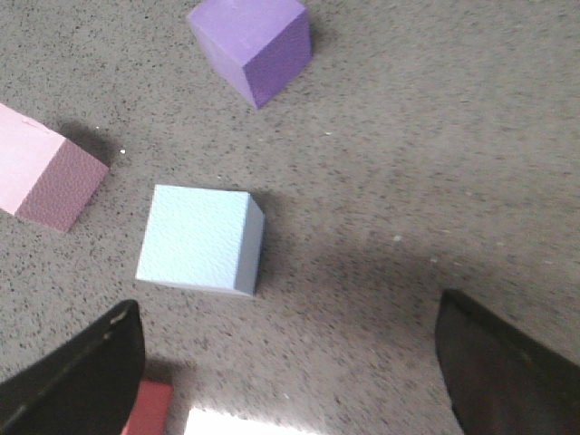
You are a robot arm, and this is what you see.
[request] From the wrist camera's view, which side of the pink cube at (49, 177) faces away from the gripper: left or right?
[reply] left
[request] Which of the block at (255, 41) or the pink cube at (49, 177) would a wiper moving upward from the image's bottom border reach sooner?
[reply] the pink cube
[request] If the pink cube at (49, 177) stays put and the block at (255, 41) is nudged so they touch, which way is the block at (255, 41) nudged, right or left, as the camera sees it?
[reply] left
